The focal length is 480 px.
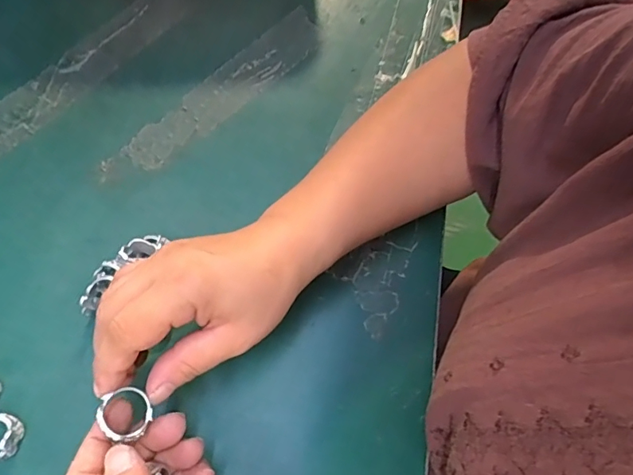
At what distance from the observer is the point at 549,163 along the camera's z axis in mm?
270

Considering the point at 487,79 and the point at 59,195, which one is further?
the point at 59,195

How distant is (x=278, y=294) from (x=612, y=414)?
0.154 m

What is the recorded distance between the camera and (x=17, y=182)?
0.338 meters

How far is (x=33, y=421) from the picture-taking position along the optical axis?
277 mm

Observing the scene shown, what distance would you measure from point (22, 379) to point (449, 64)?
33.8 centimetres

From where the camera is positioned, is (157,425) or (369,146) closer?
(157,425)

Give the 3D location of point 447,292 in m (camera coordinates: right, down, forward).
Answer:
(0.119, 0.050, 0.437)

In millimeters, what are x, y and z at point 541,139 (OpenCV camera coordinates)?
(123, -54, 266)

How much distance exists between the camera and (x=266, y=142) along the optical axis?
0.370m

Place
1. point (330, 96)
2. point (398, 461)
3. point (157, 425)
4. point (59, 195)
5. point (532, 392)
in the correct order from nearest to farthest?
point (532, 392), point (157, 425), point (398, 461), point (59, 195), point (330, 96)

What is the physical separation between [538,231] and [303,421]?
0.573ft

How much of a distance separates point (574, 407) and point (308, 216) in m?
0.156

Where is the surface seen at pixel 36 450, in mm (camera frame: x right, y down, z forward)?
(-163, 124, 271)

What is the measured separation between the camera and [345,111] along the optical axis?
1.284ft

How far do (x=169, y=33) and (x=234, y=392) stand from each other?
299 millimetres

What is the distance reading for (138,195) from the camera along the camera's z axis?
1.123 ft

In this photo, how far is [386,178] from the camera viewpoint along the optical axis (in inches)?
11.62

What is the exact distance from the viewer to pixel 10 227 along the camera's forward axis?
0.325 metres

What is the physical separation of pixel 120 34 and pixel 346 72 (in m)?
0.194

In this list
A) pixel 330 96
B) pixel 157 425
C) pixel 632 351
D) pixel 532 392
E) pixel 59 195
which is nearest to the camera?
pixel 632 351

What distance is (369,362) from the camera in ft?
1.007

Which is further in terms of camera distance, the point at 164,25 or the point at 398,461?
the point at 164,25
